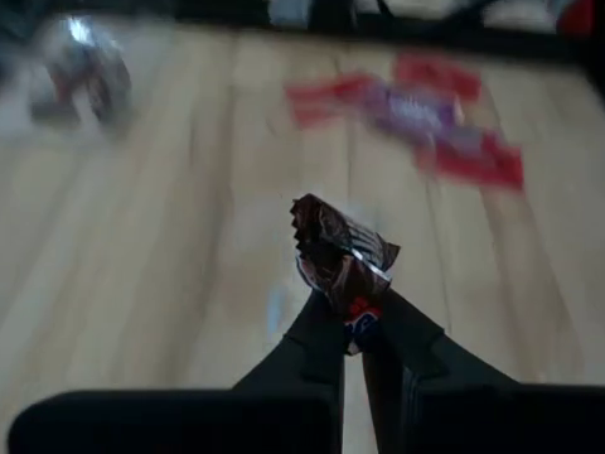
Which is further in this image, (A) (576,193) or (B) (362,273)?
(A) (576,193)

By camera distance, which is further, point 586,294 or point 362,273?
point 586,294

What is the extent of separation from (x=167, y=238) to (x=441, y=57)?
0.44 meters

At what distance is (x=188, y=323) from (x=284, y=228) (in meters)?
0.11

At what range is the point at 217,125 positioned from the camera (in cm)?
43.4

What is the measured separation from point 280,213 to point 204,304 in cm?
10.8

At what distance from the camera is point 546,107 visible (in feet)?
1.67

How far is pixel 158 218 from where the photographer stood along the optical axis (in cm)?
35.6

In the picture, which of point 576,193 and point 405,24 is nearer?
point 576,193

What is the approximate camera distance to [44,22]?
51.4 centimetres

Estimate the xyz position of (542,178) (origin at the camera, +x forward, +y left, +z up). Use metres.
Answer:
(0.430, -0.255, 0.051)

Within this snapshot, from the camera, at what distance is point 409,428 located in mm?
62

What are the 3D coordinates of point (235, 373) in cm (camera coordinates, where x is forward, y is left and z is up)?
(28.3, 4.7, -10.2)

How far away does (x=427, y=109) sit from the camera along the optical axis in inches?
18.30

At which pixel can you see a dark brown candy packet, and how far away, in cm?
(338, 246), 9.0 cm

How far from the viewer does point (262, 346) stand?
29.7 cm

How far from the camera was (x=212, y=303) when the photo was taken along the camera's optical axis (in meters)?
0.31

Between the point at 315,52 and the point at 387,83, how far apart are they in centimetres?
10.7
